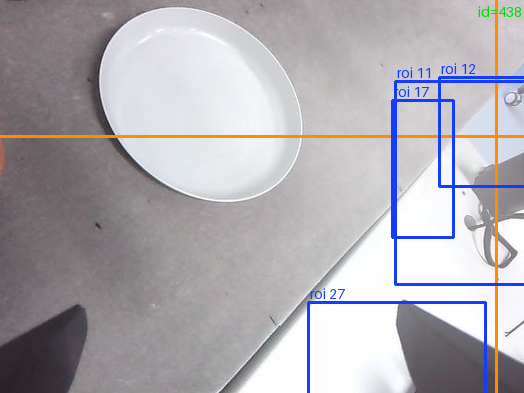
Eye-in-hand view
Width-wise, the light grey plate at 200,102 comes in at 18.7 cm.
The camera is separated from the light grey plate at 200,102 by 37.8 cm.
